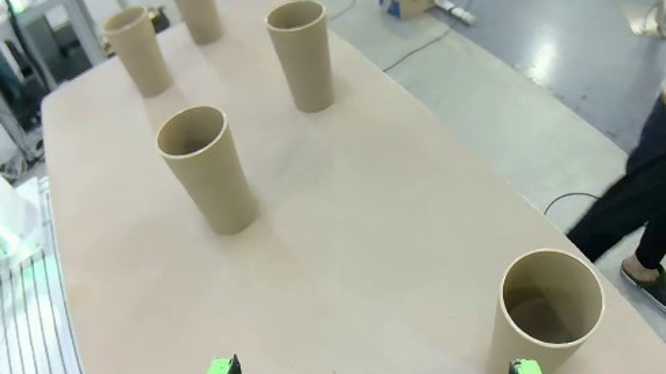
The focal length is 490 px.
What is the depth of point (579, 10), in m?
2.38
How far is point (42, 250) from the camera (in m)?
0.88
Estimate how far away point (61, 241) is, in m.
0.69
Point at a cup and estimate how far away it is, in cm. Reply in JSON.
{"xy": [184, 132], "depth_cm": 57.0}
